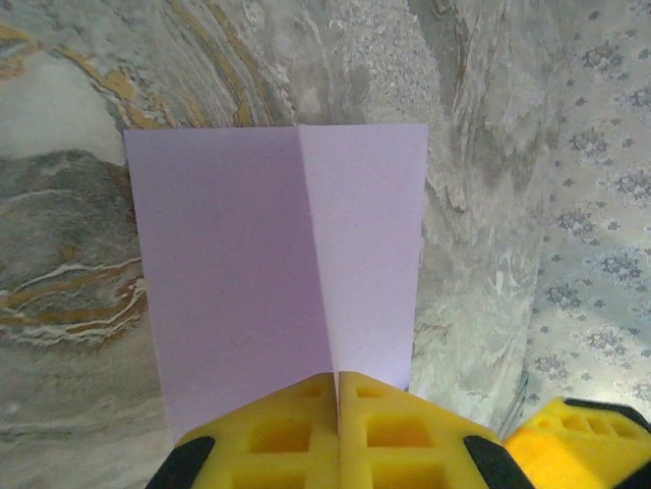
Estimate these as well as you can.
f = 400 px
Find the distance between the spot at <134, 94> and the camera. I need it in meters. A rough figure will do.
The spot at <134, 94> sits about 0.08 meters away.
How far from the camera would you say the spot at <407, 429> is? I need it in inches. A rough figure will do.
The spot at <407, 429> sits about 3 inches away.
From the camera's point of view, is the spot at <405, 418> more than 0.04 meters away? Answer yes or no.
Yes.
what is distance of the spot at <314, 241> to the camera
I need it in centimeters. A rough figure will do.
Somewhere near 13 centimeters.
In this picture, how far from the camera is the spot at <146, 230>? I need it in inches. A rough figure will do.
It's about 3 inches away.
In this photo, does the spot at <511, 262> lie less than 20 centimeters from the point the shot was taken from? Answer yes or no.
No.
